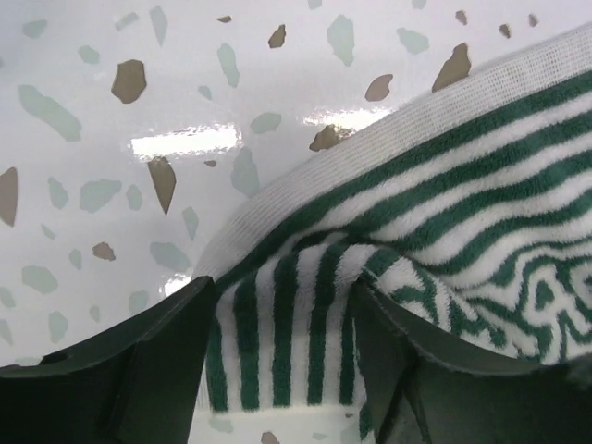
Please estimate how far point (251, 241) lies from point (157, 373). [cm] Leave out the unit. 8.5
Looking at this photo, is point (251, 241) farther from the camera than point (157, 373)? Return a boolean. true
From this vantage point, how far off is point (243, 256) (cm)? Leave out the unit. 16.4
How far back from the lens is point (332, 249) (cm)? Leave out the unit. 15.5
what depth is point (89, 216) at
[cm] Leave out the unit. 16.8
